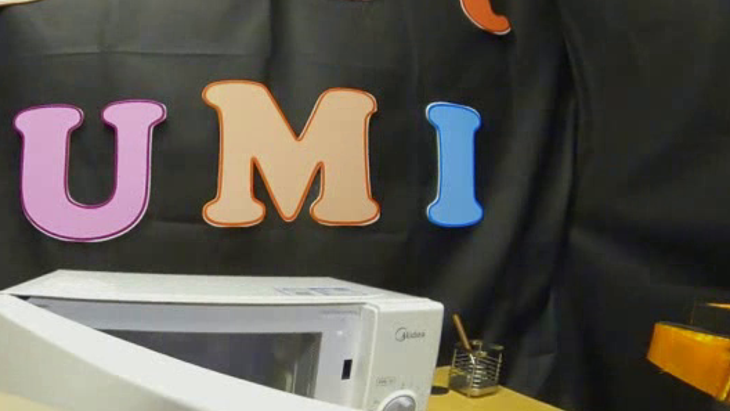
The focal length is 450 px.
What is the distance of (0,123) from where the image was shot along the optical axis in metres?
0.612

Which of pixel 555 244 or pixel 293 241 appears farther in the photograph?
pixel 555 244

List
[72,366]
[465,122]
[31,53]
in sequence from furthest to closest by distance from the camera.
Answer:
[465,122] > [31,53] > [72,366]

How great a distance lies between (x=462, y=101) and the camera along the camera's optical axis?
0.966 m

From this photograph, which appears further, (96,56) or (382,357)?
(96,56)

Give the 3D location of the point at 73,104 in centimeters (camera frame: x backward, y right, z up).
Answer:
(-66.1, -51.0, 22.7)

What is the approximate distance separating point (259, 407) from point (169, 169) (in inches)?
26.17

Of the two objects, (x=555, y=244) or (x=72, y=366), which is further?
(x=555, y=244)

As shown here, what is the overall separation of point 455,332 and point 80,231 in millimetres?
800

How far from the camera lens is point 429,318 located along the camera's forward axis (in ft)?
1.228

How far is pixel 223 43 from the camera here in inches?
30.49

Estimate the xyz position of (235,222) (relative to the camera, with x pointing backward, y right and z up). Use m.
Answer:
(-0.737, -0.222, -0.032)

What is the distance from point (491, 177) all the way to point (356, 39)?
0.443 metres

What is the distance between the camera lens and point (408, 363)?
1.190ft

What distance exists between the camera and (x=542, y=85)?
1.059 m

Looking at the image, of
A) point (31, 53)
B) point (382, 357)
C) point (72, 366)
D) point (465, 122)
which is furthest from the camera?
point (465, 122)

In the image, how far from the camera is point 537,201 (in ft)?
3.382

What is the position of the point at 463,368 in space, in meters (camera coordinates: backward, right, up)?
(-0.764, 0.206, -0.323)

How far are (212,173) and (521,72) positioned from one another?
83.2 cm

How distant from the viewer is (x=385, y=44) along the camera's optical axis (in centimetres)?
90.8

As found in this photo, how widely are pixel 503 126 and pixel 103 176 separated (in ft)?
2.883

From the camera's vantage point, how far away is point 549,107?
3.445 ft

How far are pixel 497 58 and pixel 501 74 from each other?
0.152ft
